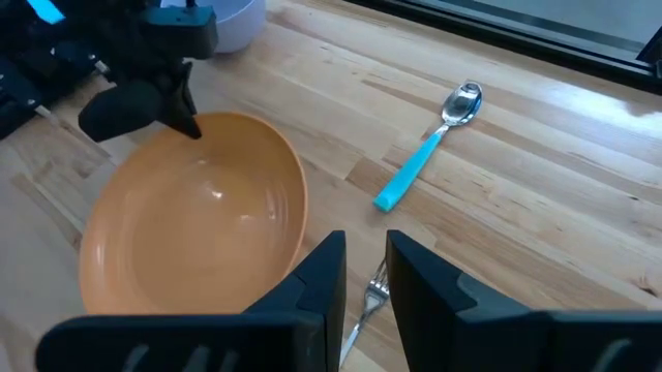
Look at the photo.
required lateral move for the spoon seen at (462, 101)	right
the fork seen at (375, 299) distance (gripper tips)	223 mm
the spoon seen at (462, 101) offset from the gripper tips along pointing direction	312 mm
